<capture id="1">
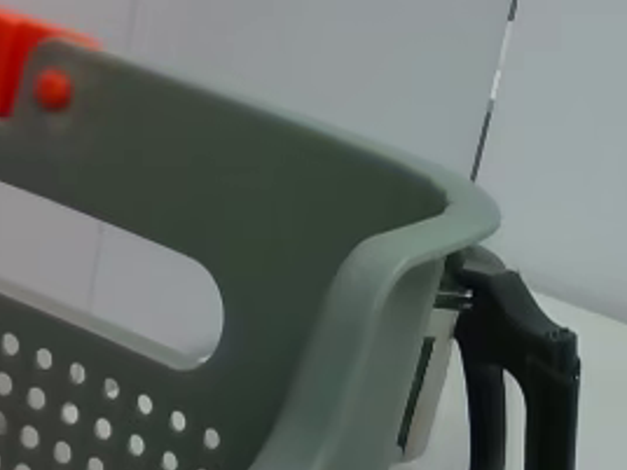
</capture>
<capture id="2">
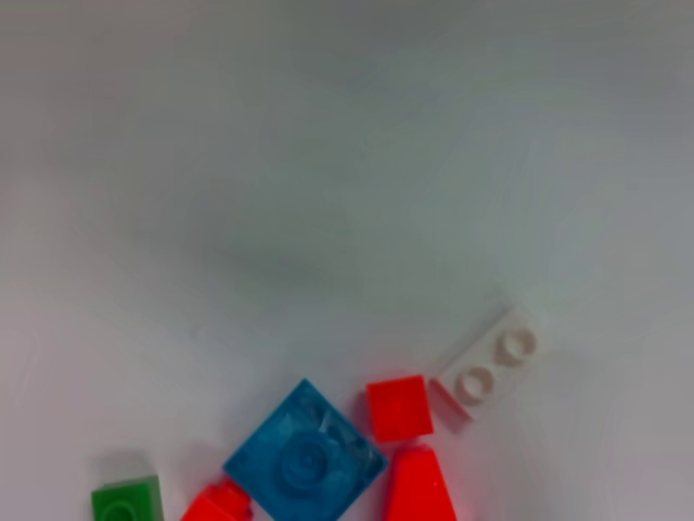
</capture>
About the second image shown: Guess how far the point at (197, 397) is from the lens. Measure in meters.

~0.187 meters

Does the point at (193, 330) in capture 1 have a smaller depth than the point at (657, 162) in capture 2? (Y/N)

N

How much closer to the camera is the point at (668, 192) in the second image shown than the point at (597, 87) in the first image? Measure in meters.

0.671 meters

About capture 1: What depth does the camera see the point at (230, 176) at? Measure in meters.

~0.311 meters

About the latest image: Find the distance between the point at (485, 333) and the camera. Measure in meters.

~0.184 meters

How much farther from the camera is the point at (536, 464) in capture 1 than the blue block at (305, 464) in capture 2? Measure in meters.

0.296 meters

